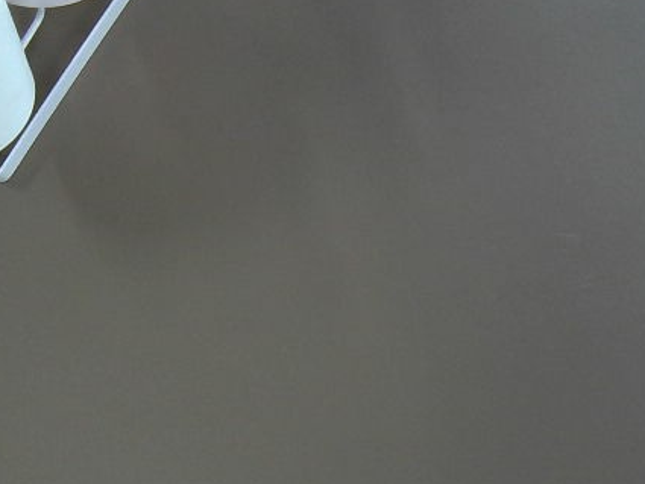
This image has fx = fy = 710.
Depth to the spot at (358, 275), please.
A: 198 mm
B: 684 mm
C: 368 mm
-> C: 368 mm
Tell me the distance from the viewpoint to the spot at (317, 360).
A: 364 mm
B: 202 mm
C: 112 mm
-> A: 364 mm
Based on this photo, what's the distance between the spot at (317, 360) and the spot at (387, 293)?
A: 109 mm
B: 235 mm
C: 50 mm
-> C: 50 mm
